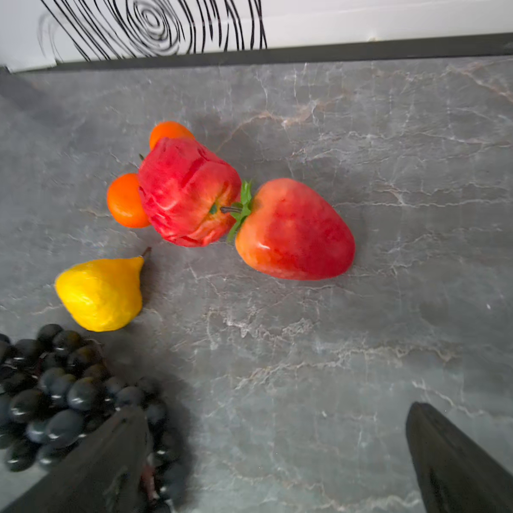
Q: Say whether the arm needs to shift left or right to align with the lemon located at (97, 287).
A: left
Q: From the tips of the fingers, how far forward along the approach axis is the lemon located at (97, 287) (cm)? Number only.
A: 10.4
